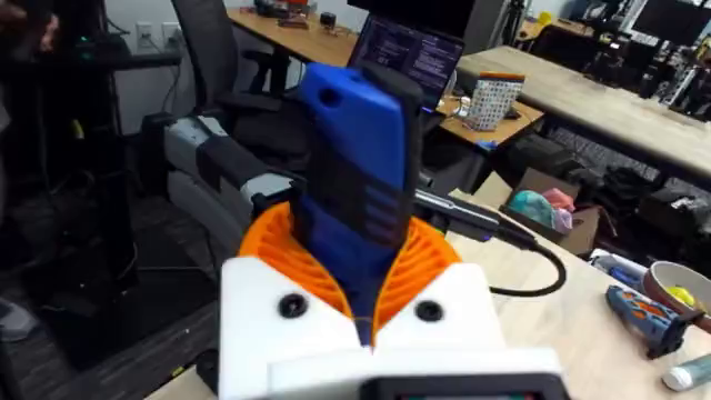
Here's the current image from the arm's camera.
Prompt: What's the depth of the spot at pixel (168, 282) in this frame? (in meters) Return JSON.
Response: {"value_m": 1.575}

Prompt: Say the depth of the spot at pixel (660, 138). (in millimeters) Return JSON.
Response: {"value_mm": 1885}

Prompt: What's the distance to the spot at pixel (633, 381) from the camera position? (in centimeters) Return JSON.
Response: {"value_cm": 56.8}

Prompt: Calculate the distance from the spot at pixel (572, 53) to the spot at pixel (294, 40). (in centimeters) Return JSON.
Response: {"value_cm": 281.1}

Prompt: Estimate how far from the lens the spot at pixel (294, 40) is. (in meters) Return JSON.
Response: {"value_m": 1.911}

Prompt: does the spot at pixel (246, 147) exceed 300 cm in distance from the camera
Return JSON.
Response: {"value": false}

